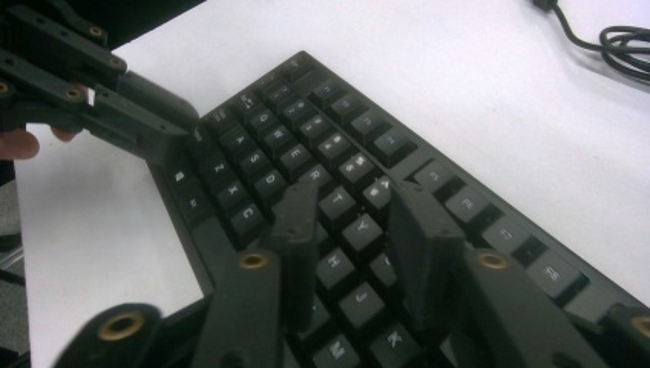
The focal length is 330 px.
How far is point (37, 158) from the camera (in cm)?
25.9
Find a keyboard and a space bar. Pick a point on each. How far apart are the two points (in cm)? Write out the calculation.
Keyboard: at (299, 129), depth ≈ 18.6 cm
Space bar: at (213, 243), depth ≈ 16.1 cm
Offset across the image ≈ 7.1 cm
Depth offset = 18.6 - 16.1 = 2.5 cm
Straight-line distance = sqrt(offset across the image^2 + depth offset^2) = sqrt(7.1^2 + 2.5^2) = 7.5 cm
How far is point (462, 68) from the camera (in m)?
0.215
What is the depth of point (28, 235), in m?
0.216
